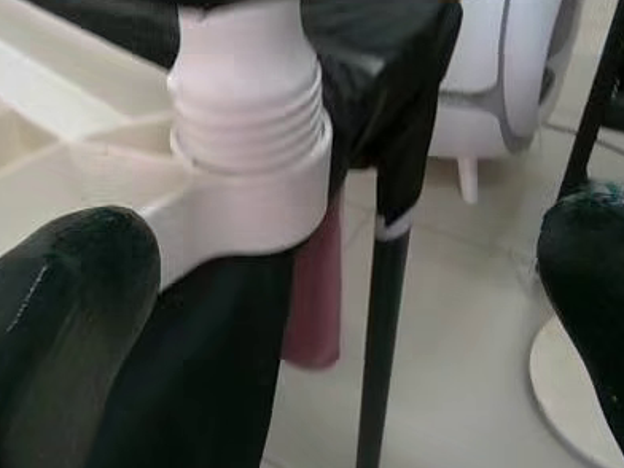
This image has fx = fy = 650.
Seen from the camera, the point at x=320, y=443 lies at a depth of 885 mm.
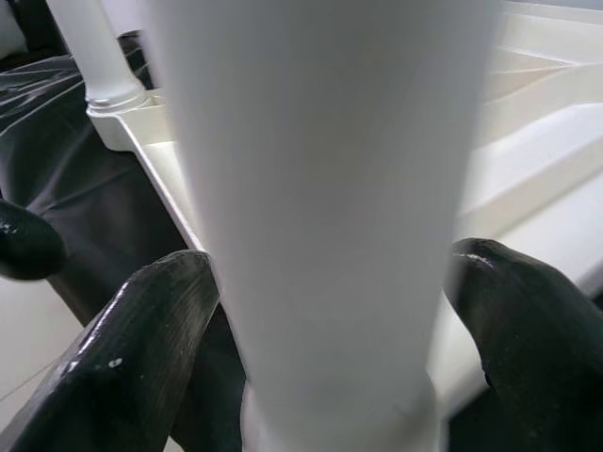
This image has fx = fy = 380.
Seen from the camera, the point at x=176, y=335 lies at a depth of 72 mm.
